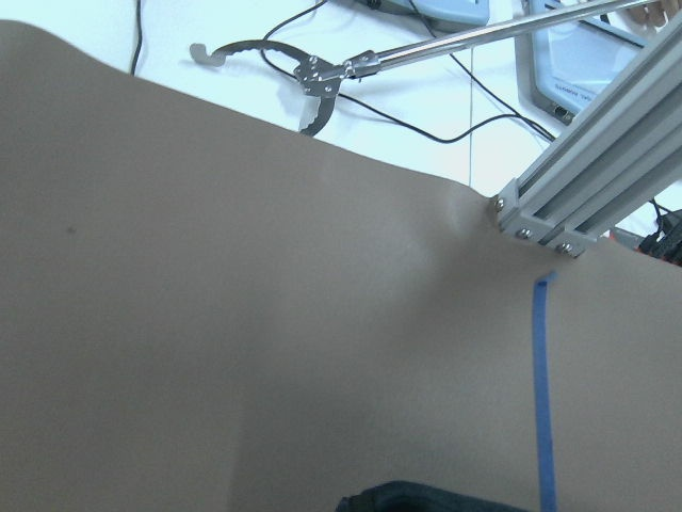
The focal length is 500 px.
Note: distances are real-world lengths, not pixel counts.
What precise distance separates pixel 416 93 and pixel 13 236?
44.1 cm

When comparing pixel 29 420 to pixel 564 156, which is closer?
pixel 29 420

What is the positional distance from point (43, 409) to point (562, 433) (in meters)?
0.267

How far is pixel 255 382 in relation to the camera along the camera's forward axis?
246 mm

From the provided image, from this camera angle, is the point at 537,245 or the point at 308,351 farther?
the point at 537,245

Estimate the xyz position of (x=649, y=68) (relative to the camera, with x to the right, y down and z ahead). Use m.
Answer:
(0.152, -0.094, 0.244)

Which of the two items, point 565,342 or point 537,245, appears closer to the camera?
point 565,342

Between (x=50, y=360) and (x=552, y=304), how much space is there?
292mm

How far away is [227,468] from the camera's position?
0.223 metres

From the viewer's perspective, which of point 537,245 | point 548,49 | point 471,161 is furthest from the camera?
point 548,49

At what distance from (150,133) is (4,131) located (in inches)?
2.97

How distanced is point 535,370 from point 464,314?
54 millimetres

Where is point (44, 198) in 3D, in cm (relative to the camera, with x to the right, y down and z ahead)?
(-15.5, -3.1, 25.9)

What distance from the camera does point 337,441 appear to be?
244 millimetres

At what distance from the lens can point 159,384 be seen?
232 millimetres

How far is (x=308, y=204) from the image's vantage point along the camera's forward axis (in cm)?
30.9

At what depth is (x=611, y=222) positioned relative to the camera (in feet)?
1.051

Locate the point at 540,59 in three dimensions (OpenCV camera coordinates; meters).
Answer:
(0.252, -0.253, 0.626)

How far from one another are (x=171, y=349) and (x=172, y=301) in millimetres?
25

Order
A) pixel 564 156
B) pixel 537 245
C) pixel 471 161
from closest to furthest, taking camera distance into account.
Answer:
pixel 564 156 → pixel 537 245 → pixel 471 161

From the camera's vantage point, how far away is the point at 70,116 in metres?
0.287

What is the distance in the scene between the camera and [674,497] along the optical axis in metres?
0.286

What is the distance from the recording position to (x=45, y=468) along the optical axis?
20.3 centimetres
